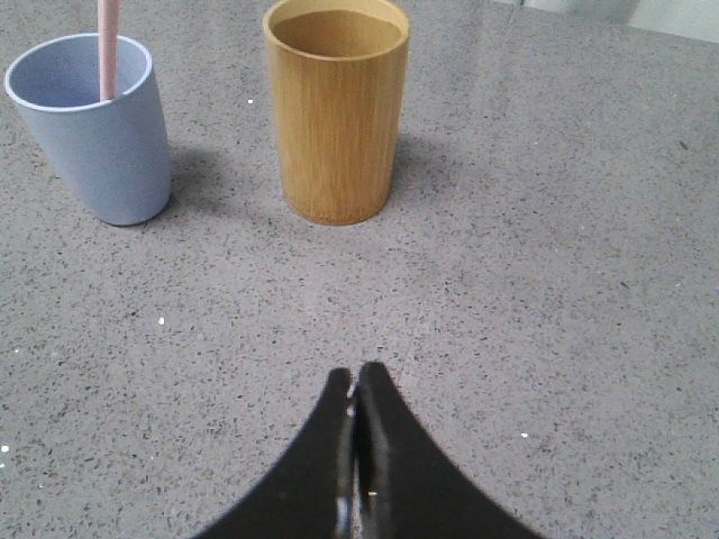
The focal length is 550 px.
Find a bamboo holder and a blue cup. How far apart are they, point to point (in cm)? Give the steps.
Bamboo holder: pixel (355, 126), depth ≈ 31.8 cm
Blue cup: pixel (106, 146), depth ≈ 31.6 cm
Gap in the image plane ≈ 14.2 cm
Depth gap = 31.8 - 31.6 = 0.2 cm
Straight-line distance = sqrt(gap in the image plane^2 + depth gap^2) = sqrt(14.2^2 + 0.2^2) = 14.2 cm
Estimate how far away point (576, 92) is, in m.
0.506
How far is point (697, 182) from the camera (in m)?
0.436
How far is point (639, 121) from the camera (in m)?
0.482
